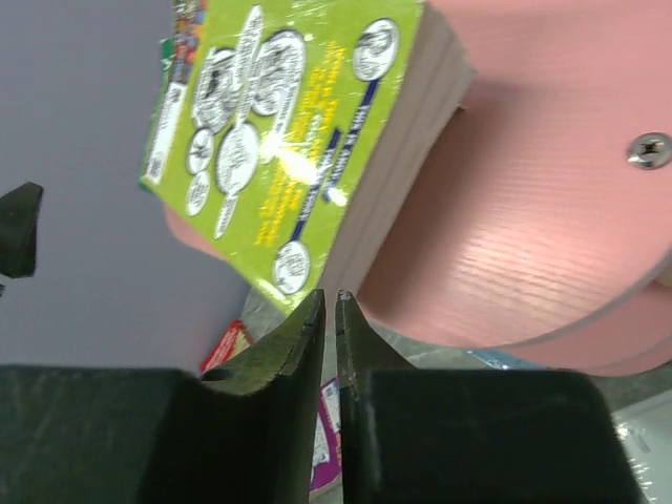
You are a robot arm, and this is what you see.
Of the point at (213, 151) and the point at (563, 145), the one nearer the lens is the point at (563, 145).
The point at (237, 74) lies at roughly 8.7 inches from the camera.
For the point at (70, 360) versus the point at (561, 140), the deeper object is the point at (70, 360).
Between the point at (70, 360) and the point at (237, 74), the distance is 26.2 inches.
